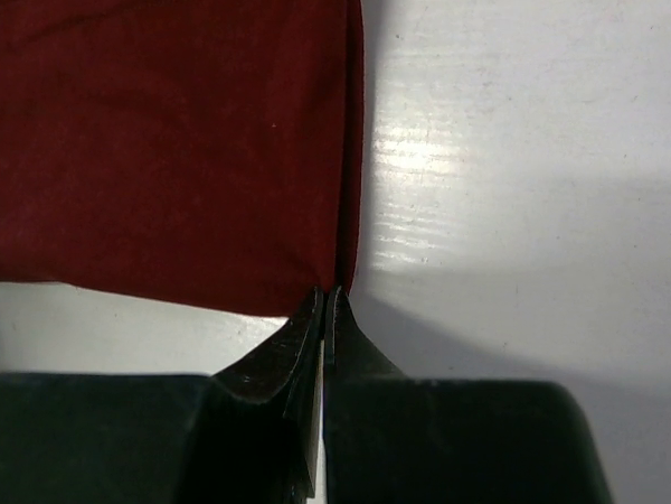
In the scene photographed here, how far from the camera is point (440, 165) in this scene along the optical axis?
0.141 m

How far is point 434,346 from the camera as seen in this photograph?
0.469 ft

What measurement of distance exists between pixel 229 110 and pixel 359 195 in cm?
6.1

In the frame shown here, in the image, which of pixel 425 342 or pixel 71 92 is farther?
pixel 71 92

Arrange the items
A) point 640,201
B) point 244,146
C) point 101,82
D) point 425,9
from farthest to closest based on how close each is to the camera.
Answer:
1. point 101,82
2. point 244,146
3. point 425,9
4. point 640,201

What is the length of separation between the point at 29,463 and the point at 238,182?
140 mm

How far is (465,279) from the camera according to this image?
0.138 metres

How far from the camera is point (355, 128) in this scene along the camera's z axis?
147mm

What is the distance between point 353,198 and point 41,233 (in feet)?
0.520

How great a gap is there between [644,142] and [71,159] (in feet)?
0.736

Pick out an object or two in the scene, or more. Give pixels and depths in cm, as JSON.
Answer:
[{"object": "shirt", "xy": [167, 148], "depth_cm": 17.8}]

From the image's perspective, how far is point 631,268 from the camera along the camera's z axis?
11.9 cm

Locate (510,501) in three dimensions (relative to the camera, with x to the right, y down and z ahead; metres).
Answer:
(0.012, 0.016, 0.029)

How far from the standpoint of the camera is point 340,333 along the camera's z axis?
0.104 meters

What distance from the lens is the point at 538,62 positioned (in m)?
0.127

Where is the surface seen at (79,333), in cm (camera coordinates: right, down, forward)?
(-12.5, 4.0, 21.6)

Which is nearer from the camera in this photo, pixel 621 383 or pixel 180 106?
pixel 621 383

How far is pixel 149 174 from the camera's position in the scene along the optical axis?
182mm
